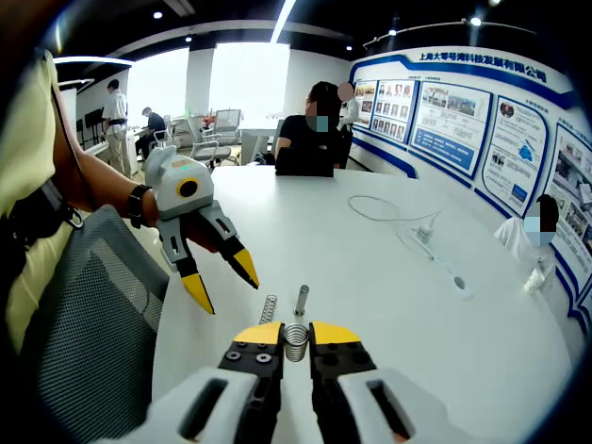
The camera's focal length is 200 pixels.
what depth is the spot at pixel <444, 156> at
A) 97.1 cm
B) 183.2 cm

B

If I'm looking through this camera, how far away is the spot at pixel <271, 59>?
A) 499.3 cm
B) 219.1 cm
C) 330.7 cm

C

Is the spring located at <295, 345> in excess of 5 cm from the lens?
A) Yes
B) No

A

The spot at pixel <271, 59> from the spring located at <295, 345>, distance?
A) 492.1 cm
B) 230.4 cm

A

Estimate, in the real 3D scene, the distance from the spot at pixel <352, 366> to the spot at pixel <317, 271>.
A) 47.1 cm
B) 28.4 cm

B

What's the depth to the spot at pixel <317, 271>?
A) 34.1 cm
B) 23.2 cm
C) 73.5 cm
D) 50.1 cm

A

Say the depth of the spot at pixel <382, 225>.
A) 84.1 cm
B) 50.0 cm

B

